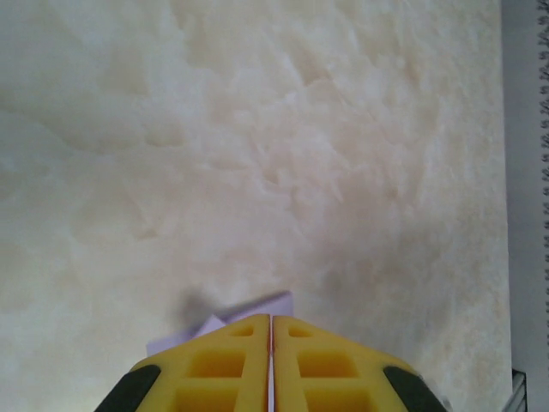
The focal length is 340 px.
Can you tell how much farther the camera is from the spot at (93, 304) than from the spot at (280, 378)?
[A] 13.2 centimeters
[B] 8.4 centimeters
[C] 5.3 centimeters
[B] 8.4 centimeters
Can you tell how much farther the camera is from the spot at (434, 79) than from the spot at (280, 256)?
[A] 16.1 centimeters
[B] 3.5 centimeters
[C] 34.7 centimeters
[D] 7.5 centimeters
[A] 16.1 centimeters
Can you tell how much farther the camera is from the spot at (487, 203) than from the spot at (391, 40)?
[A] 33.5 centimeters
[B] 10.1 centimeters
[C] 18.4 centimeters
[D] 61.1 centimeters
[C] 18.4 centimeters
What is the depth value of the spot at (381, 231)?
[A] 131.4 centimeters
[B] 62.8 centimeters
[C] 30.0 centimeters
[C] 30.0 centimeters
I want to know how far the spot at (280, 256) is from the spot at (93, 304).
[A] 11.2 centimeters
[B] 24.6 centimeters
[A] 11.2 centimeters
